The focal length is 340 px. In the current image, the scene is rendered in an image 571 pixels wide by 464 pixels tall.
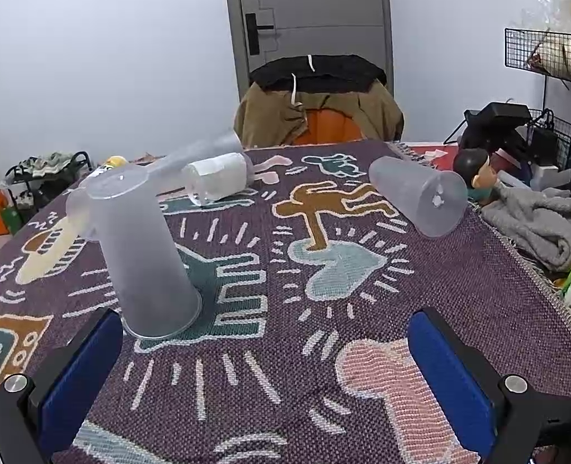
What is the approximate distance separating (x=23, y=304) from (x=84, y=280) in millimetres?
94

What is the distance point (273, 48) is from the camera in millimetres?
1655

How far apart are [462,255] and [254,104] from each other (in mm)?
983

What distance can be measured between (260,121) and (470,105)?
2.559 feet

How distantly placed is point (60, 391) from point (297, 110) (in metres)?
1.223

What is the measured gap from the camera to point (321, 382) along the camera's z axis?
0.253 meters

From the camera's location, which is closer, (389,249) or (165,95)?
(389,249)

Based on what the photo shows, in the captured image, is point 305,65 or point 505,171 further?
point 305,65

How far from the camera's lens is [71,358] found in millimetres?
75

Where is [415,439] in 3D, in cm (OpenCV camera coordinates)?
(9.4, 14.8, 19.8)

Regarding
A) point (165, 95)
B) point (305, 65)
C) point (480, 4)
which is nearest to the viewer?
point (480, 4)

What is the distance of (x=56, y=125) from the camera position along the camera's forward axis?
1770mm

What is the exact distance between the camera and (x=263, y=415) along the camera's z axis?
0.230 meters

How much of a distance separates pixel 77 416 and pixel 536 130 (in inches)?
28.50

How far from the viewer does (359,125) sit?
1.121m

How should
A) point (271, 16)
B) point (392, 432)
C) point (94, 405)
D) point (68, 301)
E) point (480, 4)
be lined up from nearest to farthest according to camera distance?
point (392, 432), point (94, 405), point (68, 301), point (480, 4), point (271, 16)

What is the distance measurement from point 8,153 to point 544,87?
2932mm

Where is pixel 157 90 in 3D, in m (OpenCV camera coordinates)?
(-0.727, -0.804, 1.739)

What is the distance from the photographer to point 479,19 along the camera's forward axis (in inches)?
32.81

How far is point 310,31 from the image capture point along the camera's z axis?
161.7 cm

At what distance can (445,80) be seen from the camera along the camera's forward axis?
1182 millimetres

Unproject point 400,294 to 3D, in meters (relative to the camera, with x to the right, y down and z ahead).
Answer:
(0.114, 0.063, 0.321)
